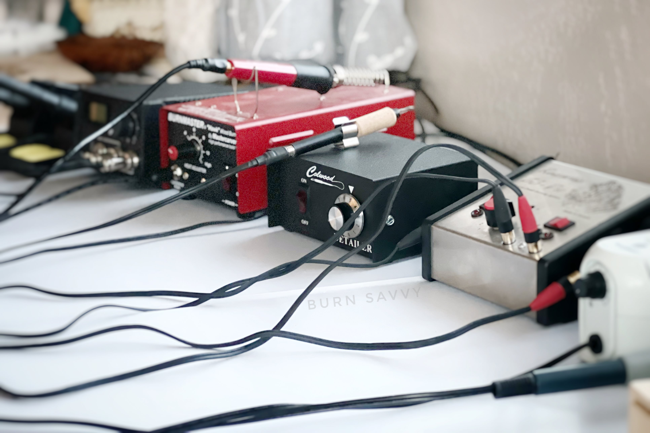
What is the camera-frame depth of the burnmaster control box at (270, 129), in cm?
127.2
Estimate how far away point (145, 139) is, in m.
1.334
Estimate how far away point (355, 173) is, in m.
1.172
